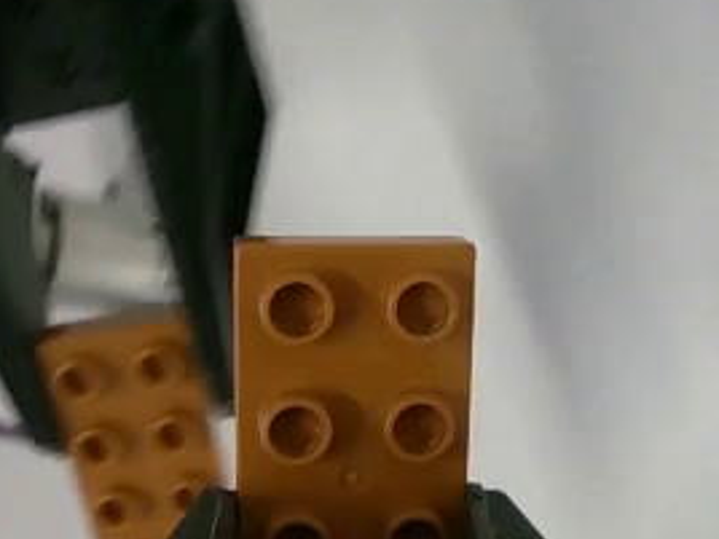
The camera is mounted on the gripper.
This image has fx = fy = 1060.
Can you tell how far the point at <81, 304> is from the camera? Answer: 60.0cm from the camera.
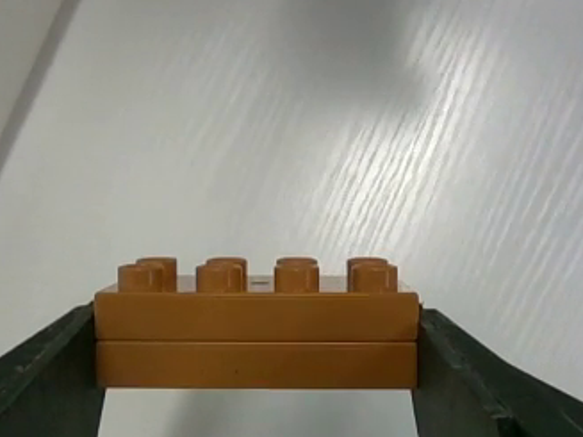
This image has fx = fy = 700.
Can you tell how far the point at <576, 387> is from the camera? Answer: 24.2cm from the camera.
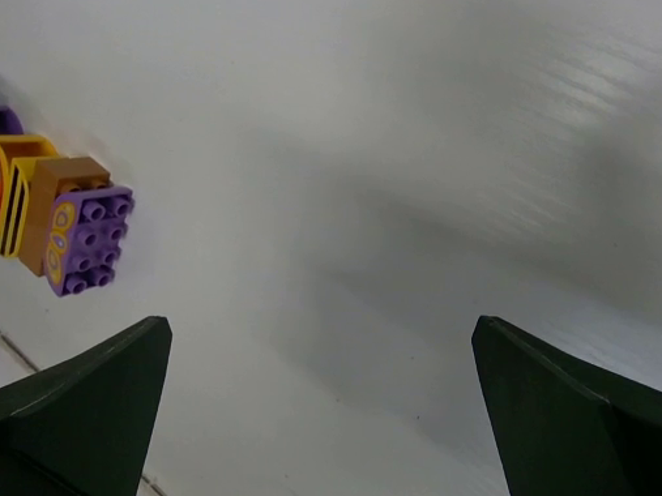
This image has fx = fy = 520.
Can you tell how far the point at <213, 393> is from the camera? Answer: 26.8cm from the camera.
